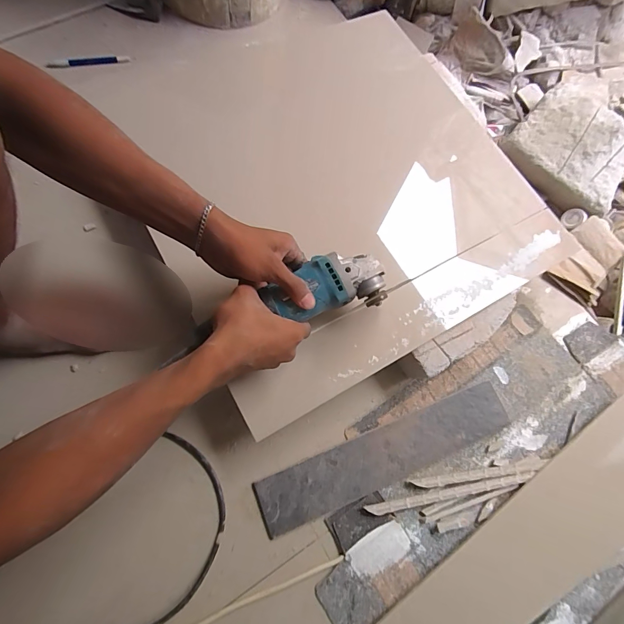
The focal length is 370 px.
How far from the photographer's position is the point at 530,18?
918 mm

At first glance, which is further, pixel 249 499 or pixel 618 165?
pixel 618 165

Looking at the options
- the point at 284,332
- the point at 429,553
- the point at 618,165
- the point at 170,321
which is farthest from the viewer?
the point at 618,165

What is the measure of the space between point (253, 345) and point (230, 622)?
0.368 meters

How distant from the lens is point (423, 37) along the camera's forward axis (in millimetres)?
895

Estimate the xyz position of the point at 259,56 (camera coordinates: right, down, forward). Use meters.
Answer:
(-0.108, -0.529, 0.771)

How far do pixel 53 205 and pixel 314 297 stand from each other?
0.462m

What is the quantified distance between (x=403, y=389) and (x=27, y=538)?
47.8 centimetres

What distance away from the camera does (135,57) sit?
736mm

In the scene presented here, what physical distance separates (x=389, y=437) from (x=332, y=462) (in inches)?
3.68

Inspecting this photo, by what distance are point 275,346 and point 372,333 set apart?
0.173m

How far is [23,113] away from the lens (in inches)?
13.48

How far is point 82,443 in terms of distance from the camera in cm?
32.2

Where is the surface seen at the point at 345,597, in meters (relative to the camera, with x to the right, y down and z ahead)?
(0.044, 0.375, 0.489)

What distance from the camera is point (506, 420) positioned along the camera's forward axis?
1.899 ft

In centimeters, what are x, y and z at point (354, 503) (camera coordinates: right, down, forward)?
(5.9, 27.0, 52.5)

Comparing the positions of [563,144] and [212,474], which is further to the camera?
[563,144]

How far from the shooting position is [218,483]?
52.0cm

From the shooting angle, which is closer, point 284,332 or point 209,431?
point 284,332

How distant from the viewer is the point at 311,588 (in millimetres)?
493

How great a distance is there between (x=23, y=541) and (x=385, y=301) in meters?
0.464

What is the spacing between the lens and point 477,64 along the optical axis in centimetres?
88.8

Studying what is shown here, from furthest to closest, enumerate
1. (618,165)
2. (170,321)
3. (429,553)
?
1. (618,165)
2. (170,321)
3. (429,553)
